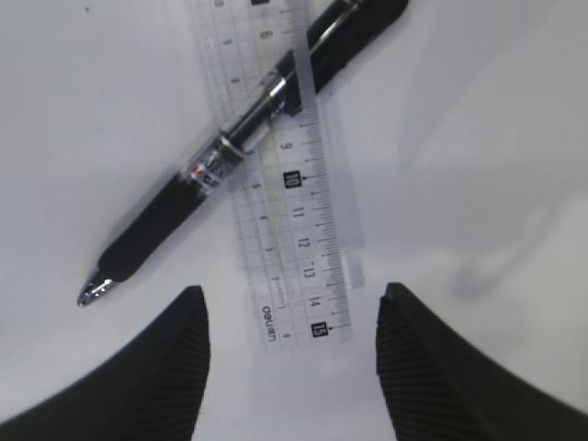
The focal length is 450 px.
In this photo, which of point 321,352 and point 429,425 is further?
point 321,352

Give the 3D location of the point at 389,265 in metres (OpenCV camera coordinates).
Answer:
(0.034, 0.023, 0.162)

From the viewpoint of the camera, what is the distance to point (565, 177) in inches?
6.23

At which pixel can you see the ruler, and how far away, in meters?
[289, 175], 0.141 meters

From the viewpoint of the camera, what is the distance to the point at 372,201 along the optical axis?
0.15m

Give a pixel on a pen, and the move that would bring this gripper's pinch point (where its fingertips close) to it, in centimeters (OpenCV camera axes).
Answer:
(244,137), offset (-1.4, -4.5, 1.0)

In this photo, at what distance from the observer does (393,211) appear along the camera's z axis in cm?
15.4

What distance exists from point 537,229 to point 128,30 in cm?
15.0

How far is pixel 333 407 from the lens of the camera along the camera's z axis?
0.599 feet

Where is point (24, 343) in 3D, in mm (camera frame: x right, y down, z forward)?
(-91, 47, 153)

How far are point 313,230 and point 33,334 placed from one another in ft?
0.33

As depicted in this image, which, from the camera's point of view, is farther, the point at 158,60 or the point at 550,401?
the point at 158,60

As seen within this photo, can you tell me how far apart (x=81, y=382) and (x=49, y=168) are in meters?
0.08

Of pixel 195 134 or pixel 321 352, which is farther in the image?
pixel 321 352

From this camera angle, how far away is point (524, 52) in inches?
5.52

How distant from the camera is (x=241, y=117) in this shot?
0.13 metres

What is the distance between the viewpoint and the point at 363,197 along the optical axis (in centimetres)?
15.1

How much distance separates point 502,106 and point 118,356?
13.1 cm

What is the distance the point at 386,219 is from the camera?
0.15 meters
